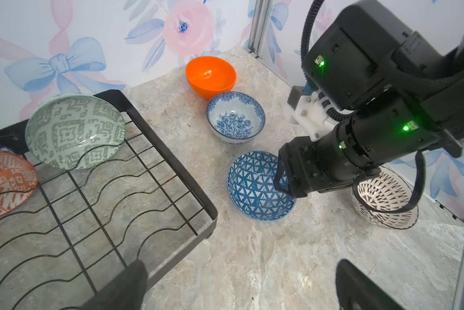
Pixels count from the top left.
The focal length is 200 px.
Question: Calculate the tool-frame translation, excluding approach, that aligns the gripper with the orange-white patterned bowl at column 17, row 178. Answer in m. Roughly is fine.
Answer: 0.32m left, then 0.06m down

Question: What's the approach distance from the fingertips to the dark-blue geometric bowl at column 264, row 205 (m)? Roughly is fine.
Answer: 0.21m

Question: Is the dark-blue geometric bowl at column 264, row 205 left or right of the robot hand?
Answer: right

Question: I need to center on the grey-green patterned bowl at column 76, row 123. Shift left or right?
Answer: left

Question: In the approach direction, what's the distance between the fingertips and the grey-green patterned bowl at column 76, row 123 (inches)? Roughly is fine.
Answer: 10in

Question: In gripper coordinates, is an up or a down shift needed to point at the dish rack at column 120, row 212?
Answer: down

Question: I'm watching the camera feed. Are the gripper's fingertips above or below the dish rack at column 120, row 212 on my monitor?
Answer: below

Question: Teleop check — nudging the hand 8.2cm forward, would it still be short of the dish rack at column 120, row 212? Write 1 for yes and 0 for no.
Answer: 1

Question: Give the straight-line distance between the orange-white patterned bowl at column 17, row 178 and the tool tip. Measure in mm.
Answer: 371mm

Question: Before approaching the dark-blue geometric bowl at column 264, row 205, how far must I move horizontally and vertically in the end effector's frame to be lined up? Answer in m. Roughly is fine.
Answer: 0.04m right, then 0.13m down

